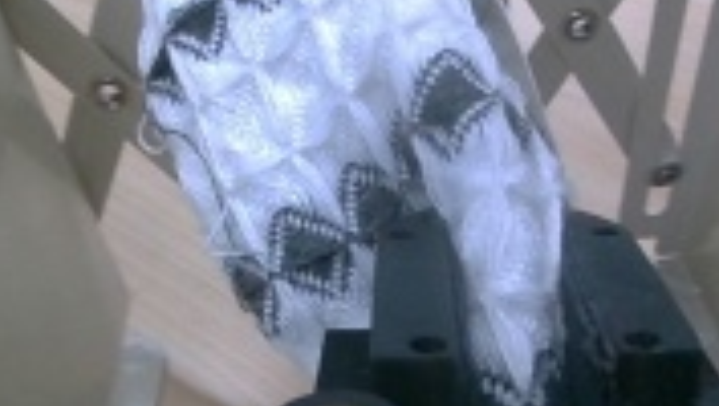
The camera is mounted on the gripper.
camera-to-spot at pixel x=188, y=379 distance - 266mm
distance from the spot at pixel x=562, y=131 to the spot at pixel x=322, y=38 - 219mm
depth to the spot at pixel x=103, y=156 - 222mm
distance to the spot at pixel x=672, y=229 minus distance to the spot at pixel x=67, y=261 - 48mm
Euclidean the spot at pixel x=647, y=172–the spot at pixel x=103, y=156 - 147mm
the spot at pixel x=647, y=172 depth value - 247mm
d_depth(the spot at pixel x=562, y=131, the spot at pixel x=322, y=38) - 204mm
